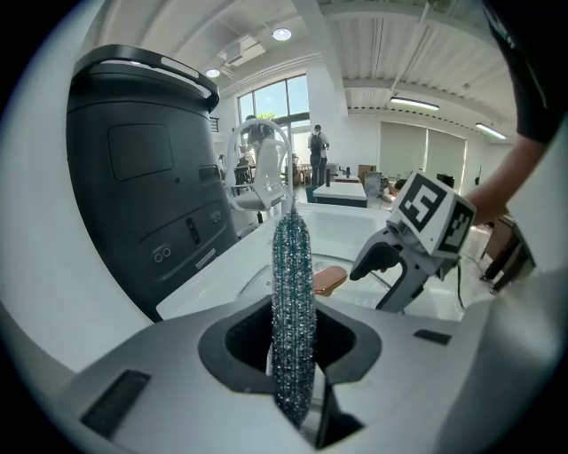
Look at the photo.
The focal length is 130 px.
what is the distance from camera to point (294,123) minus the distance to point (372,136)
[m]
0.81 metres

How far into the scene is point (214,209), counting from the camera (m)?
0.45 metres

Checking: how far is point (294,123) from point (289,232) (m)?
5.98 metres

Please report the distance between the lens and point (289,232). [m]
0.08 metres

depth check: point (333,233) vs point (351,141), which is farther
point (351,141)

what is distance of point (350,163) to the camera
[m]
4.38 metres

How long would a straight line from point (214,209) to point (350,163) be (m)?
5.25 metres

